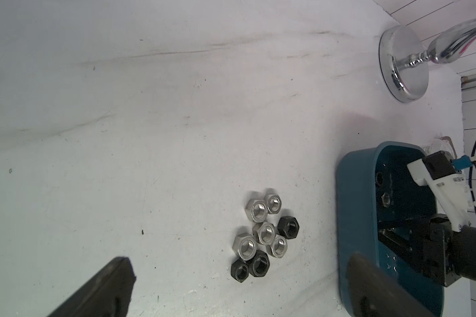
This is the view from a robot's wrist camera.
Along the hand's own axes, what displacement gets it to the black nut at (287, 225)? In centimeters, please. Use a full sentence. You'd move 7.6 cm to the right, 14.1 cm down and 14.9 cm forward.
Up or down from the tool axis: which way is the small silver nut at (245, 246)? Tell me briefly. It's down.
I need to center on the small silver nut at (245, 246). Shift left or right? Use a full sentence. To center on the small silver nut at (245, 246), the arm must translate right.
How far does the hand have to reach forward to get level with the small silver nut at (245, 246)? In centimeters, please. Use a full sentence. Along the tool axis, the small silver nut at (245, 246) sits beyond the tool tip by 11.6 cm.
